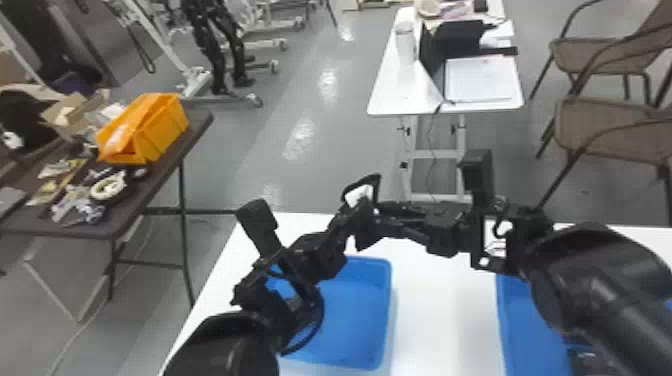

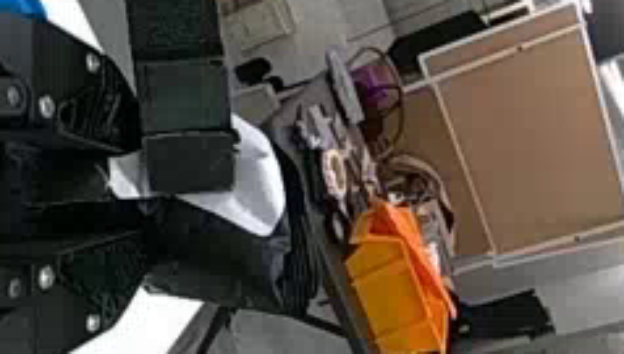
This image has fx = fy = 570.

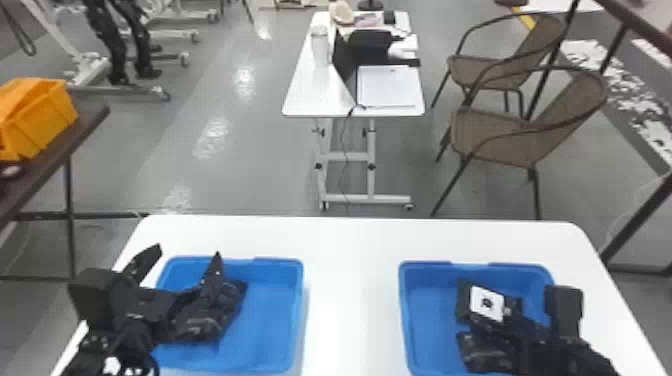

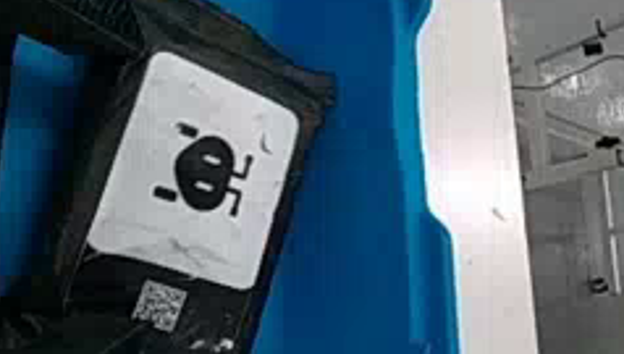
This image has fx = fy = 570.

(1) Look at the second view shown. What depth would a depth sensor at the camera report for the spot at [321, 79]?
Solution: That's 167 cm.
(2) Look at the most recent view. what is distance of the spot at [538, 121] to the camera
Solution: That's 121 cm.
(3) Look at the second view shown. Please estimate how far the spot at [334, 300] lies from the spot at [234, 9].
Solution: They're about 228 cm apart.
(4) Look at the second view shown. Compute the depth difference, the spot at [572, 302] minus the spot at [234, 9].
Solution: The spot at [572, 302] sits 149 cm further back.
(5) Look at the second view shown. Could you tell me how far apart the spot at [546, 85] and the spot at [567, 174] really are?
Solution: Roughly 55 cm in a straight line.
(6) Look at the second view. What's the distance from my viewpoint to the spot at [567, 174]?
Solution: Approximately 330 cm.
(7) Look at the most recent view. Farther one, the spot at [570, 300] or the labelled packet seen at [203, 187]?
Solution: The spot at [570, 300] lies farther out.
